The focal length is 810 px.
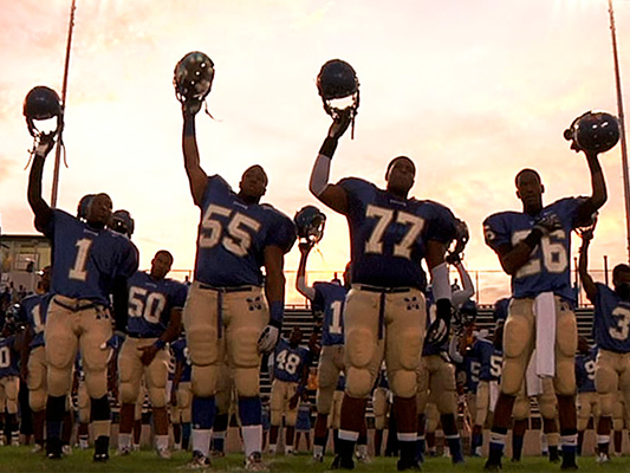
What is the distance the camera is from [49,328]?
21.1 ft

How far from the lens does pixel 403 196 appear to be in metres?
5.90

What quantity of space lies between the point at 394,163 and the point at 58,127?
9.10ft

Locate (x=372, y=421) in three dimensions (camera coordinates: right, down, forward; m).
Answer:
(1.11, 3.56, 15.64)

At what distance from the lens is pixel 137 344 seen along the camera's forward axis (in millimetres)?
8281

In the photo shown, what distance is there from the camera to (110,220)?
745 centimetres

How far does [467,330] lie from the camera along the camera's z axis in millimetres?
10694

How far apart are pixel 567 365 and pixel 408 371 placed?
1.38 meters

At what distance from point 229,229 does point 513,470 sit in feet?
9.35

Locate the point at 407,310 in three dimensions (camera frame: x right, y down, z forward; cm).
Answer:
(64, 51, 560)

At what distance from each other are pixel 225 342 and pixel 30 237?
3194cm

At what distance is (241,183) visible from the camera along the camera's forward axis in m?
6.14

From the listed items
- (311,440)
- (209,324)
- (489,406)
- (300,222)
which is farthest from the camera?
(311,440)

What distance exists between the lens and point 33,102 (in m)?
6.64

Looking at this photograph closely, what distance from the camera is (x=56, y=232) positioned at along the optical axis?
6755mm

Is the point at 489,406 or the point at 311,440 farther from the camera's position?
the point at 311,440

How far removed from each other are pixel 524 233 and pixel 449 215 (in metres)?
0.86

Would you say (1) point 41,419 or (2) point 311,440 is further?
(2) point 311,440

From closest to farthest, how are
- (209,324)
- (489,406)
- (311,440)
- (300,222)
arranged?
(209,324), (300,222), (489,406), (311,440)

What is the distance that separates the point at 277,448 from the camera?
12762mm

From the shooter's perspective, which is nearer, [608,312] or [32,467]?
[32,467]

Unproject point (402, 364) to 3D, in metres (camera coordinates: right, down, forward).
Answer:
(0.60, 0.88, 5.59)

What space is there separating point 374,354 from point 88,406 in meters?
6.24
